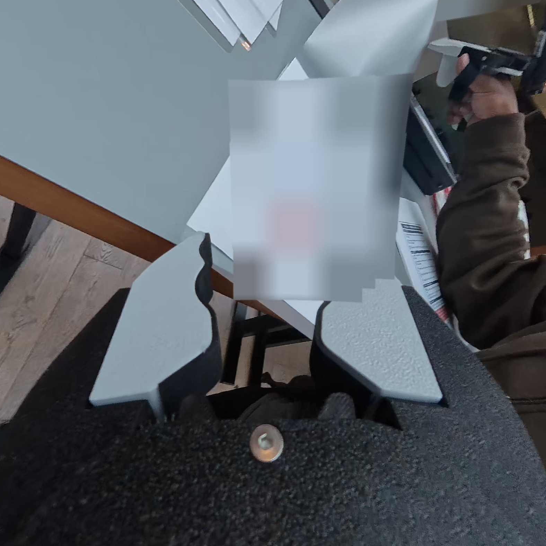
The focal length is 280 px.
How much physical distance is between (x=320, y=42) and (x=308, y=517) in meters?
0.486

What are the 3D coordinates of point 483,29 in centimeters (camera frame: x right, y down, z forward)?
(273.1, -318.6, 343.6)

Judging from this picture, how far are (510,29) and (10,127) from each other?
18.244ft

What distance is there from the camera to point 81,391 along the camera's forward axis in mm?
63

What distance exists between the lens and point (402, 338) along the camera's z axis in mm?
76

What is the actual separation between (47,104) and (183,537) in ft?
0.547

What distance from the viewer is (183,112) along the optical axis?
180 millimetres

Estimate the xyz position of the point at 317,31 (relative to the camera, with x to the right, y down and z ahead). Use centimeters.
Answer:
(6.1, -34.0, 36.5)

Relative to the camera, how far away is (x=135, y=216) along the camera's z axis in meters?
0.138

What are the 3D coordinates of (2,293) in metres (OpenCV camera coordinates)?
(-0.926, 0.063, 0.948)

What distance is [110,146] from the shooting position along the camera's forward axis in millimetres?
138

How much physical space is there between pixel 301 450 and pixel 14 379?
49.76 inches

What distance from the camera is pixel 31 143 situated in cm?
11.3

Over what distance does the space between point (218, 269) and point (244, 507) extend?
133mm

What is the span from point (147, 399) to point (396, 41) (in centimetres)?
54.0

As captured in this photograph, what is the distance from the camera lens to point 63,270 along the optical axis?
108.4 cm

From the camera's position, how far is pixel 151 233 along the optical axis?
5.63 inches

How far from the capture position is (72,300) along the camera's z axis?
1.086m
